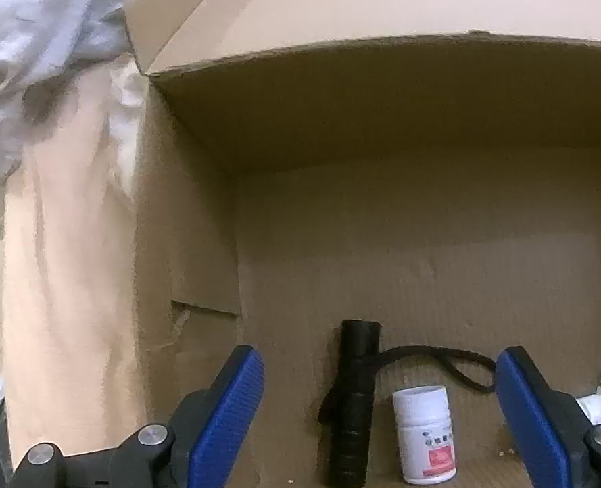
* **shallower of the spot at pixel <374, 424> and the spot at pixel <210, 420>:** spot at pixel <210, 420>
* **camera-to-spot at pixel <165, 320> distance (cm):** 14.2
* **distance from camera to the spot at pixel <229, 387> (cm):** 9.7
